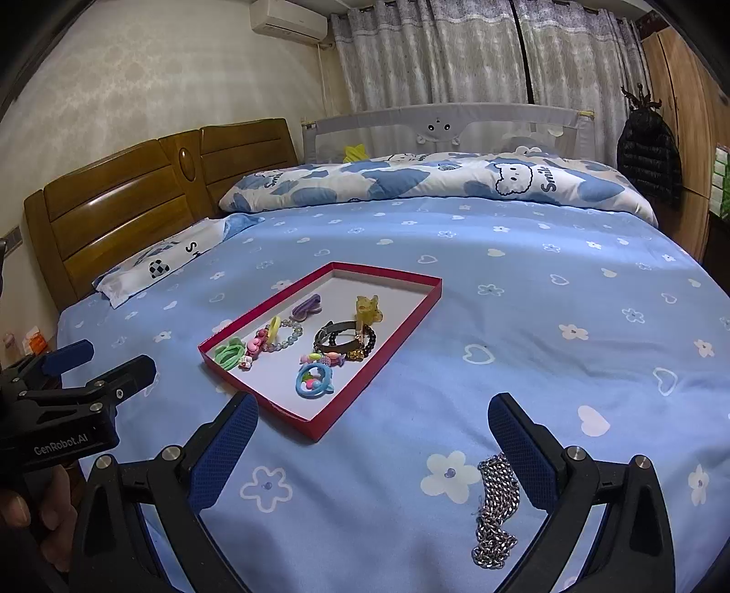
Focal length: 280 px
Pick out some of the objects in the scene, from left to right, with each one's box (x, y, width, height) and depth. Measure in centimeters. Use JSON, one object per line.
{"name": "white blue pillow", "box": [92, 213, 170, 95], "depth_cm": 67.6}
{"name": "red shallow box", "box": [198, 262, 244, 179], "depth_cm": 41.0}
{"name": "green hair tie", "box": [214, 338, 32, 33], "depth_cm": 32.7}
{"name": "folded white blue quilt", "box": [219, 147, 437, 79], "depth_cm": 82.7}
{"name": "clear beaded bracelet", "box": [262, 319, 41, 34], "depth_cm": 36.4}
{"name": "purple hair clip", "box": [290, 294, 32, 29], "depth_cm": 39.9}
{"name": "blue hair tie", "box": [296, 363, 38, 36], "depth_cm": 26.3}
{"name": "black bracelet", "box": [313, 321, 63, 40], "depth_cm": 30.8}
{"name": "yellow hair claw clip", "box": [355, 295, 28, 31], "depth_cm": 35.7}
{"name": "silver metal chain", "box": [472, 453, 48, 116], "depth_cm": 14.6}

